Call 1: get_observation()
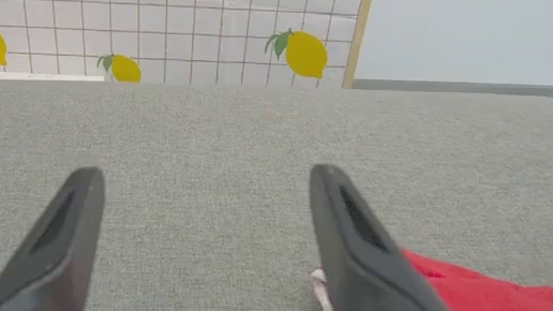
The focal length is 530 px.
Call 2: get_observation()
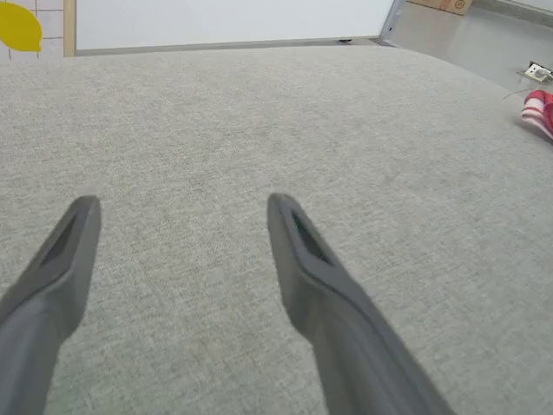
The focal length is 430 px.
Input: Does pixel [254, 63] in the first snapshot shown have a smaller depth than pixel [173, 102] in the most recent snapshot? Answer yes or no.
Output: no
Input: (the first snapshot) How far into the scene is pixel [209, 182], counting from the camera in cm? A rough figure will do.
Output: 32
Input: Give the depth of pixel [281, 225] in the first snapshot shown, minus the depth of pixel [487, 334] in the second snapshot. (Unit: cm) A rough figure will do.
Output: 10
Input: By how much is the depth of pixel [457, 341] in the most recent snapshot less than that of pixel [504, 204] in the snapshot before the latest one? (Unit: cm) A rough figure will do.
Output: 17
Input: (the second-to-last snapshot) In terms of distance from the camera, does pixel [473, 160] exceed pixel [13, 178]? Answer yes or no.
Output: yes
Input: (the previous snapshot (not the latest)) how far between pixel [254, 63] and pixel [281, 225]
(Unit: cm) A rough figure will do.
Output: 74
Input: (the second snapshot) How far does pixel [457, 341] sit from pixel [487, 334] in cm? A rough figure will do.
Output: 2
